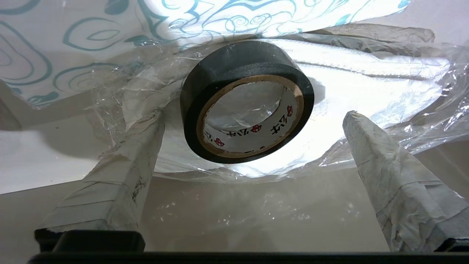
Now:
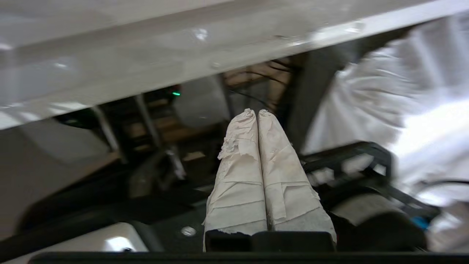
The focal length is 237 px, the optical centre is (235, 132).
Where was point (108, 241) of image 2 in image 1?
out of view
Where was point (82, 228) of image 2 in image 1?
out of view
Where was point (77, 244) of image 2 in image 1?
out of view
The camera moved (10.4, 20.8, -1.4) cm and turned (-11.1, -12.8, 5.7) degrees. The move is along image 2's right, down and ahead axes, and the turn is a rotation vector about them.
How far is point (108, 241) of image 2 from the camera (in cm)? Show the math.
Match in image 1: out of view, so can't triangulate
Depth ≈ 23.8 cm
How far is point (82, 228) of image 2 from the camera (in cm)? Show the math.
Match in image 1: out of view, so can't triangulate
Depth ≈ 25.3 cm
